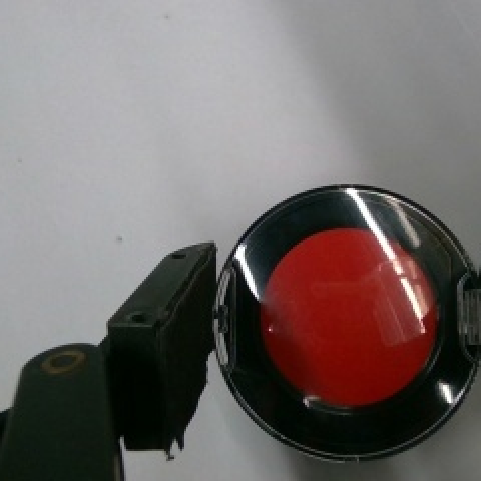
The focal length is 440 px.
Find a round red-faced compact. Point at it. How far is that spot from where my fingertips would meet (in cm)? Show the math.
Where the fingertips would meet: pixel (338, 265), depth ≈ 11.2 cm
Round red-faced compact: pixel (349, 315), depth ≈ 8.4 cm
Forward = object depth − fingertip depth = 8.4 − 11.2 = -2.8 cm
Right of the fingertips ≈ 0.0 cm
Down from the fingertips ≈ 0.8 cm
Straight-line distance = √(forward² + right² + down²) = √((-2.8)² + 0.0² + 0.8²) = 2.9 cm
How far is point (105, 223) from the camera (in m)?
0.128
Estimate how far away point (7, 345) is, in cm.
12.2
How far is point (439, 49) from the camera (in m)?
0.136
